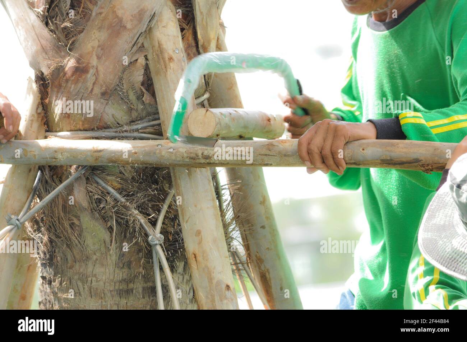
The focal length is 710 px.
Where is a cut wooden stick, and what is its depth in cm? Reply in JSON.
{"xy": [234, 123], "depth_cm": 127.8}
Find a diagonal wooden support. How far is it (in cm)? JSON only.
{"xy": [256, 210], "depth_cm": 152.4}
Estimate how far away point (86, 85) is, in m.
1.335
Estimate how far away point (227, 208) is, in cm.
147.1
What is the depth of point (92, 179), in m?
1.364
